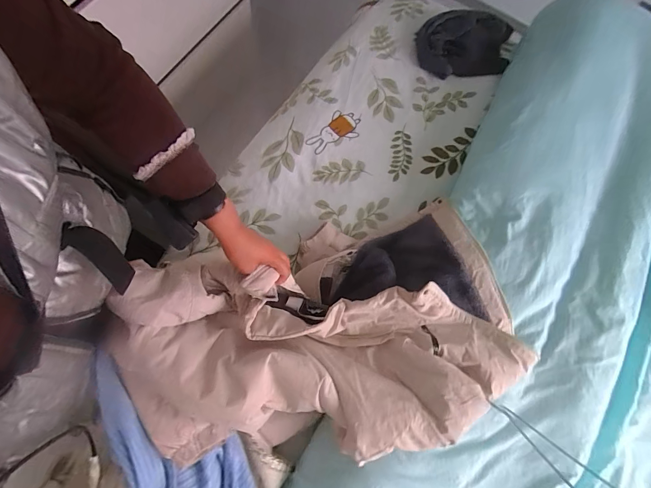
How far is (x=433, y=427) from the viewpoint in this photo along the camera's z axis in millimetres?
488

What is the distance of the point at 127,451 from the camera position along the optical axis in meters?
0.463

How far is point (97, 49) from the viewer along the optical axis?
0.290 m

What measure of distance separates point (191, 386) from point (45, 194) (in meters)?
0.315

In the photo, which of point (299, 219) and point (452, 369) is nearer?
point (452, 369)

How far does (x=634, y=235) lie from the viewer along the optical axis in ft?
2.216

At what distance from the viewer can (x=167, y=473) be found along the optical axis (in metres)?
0.492

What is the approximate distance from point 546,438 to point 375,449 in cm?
33.3

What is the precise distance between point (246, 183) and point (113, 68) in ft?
1.614

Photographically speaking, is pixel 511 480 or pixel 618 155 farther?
pixel 618 155

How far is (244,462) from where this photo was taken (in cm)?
54.7

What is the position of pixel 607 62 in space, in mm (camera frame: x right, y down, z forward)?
(678, -436, 805)

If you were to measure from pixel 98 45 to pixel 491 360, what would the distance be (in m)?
0.636

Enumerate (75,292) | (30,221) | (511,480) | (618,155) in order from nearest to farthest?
(30,221) < (75,292) < (511,480) < (618,155)

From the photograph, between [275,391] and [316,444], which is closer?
[275,391]

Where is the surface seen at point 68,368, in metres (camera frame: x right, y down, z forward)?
(-0.258, 0.125, 0.336)

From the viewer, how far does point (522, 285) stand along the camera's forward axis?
630 millimetres

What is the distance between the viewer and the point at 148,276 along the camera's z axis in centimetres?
46.9

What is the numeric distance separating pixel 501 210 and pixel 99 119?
0.709 metres

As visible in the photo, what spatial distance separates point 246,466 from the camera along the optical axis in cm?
54.6

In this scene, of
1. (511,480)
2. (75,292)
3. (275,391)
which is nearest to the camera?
(75,292)

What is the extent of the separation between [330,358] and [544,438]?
41.2 centimetres

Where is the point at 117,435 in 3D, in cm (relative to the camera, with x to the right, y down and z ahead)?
(-28.8, 26.6, 46.3)
